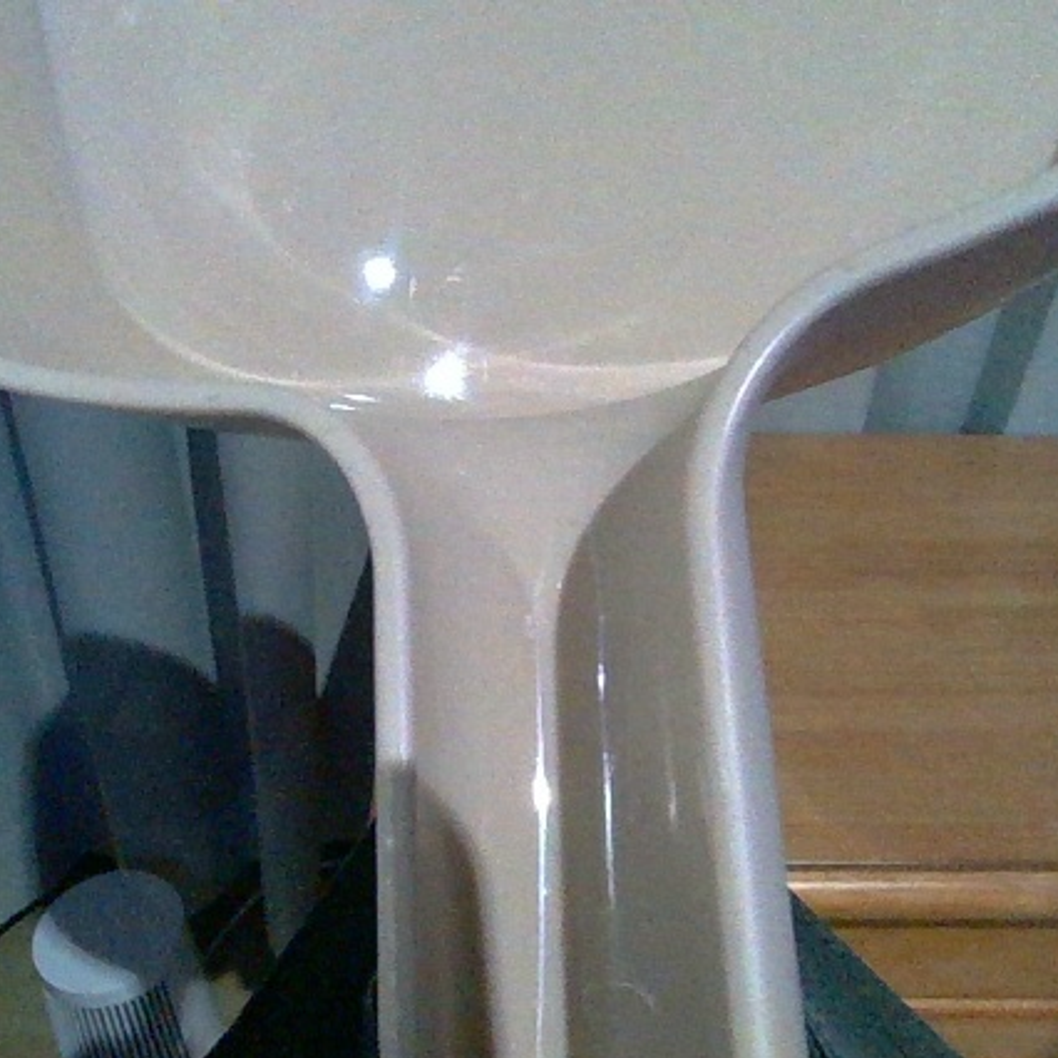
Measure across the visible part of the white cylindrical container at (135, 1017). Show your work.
True size ≈ 11.2 cm
Edges: (53, 1028), (204, 979)
Size in pixels = √((204 - 53)² + (1028 - 979)²) = 159 px
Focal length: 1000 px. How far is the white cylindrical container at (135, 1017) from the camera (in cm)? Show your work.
Distance = focal length · true size / size in pixels = 1000 · 11.2 / 159 = 70.4 cm
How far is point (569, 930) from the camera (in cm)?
8.1
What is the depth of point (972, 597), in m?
0.537
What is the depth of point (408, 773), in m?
0.077
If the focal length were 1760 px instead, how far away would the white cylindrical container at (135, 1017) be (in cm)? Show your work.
Distance = focal length · true size / size in pixels = 1760 · 11.2 / 159 = 124.0 cm
